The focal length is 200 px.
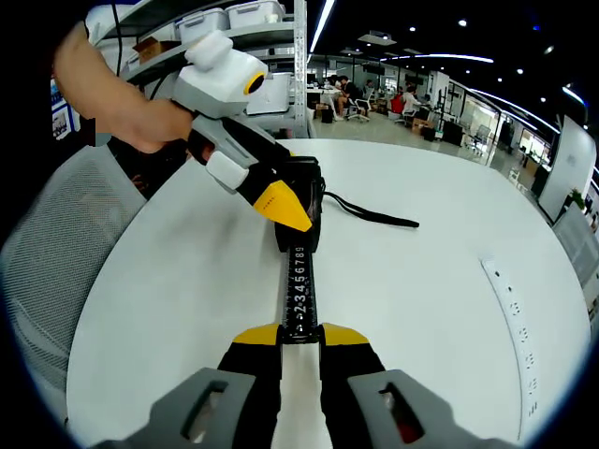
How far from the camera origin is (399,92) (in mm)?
3749

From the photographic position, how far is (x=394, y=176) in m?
0.355

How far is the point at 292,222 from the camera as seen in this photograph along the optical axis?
167 mm

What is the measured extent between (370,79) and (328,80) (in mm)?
1663

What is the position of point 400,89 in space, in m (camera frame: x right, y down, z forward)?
(2.741, -4.006, 4.031)

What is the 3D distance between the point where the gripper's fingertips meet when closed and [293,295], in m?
0.021

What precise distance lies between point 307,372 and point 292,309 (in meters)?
0.059

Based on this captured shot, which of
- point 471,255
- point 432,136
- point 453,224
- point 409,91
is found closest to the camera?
point 471,255

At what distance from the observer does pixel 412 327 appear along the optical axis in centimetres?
14.6

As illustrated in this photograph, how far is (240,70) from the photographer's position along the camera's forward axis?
0.115 m

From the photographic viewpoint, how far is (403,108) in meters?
3.658

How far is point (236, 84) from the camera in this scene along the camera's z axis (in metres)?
0.119

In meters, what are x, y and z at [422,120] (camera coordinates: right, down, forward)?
(2.728, -2.531, 3.395)

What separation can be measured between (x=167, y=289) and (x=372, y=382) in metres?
0.215

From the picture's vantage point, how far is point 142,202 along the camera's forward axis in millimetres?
310

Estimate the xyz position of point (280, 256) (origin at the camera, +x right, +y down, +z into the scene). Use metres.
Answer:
(-0.025, 0.028, 0.212)

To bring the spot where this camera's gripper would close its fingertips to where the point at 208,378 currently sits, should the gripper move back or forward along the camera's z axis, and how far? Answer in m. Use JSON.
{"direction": "back", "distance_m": 0.075}

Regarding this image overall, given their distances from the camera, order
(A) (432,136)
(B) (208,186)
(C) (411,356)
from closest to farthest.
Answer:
(C) (411,356), (B) (208,186), (A) (432,136)

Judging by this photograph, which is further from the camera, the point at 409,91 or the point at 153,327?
the point at 409,91

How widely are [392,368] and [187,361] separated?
0.174 metres

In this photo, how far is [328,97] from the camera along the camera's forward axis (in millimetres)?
3395

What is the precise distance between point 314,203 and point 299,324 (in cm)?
10.9

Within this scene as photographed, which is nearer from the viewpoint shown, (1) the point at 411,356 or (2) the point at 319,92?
(1) the point at 411,356

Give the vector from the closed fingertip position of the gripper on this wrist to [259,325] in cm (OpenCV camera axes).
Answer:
(-4.2, 2.0, 3.0)

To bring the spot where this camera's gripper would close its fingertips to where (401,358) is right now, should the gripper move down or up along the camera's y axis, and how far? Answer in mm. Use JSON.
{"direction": "down", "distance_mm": 46}

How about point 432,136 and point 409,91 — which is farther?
point 409,91

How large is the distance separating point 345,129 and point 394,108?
1945 mm
